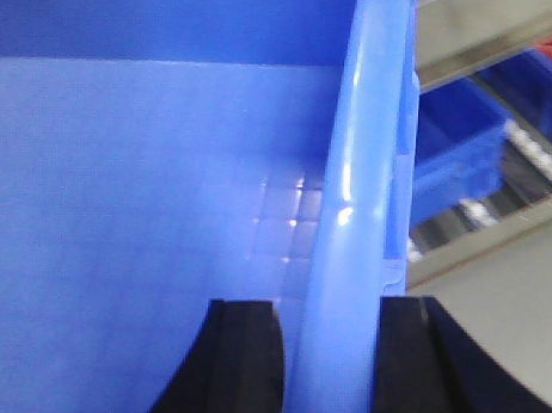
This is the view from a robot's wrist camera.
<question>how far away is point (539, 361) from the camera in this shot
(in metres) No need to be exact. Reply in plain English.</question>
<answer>1.10 meters.</answer>
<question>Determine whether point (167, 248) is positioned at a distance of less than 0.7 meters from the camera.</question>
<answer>yes</answer>
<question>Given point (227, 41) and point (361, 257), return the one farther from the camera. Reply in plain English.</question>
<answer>I'd go with point (227, 41).</answer>
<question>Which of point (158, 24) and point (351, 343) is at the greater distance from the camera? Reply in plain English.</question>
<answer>I'd go with point (158, 24).</answer>
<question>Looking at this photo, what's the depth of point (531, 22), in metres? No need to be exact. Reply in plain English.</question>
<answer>0.54 meters, roughly.</answer>
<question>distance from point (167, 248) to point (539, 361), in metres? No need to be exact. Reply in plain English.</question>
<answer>Best guess: 0.99 meters.</answer>
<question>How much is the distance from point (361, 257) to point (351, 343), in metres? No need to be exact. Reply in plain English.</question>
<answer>Close to 0.02 meters.</answer>
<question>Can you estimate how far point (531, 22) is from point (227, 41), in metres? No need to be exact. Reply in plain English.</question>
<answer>About 0.33 meters.</answer>
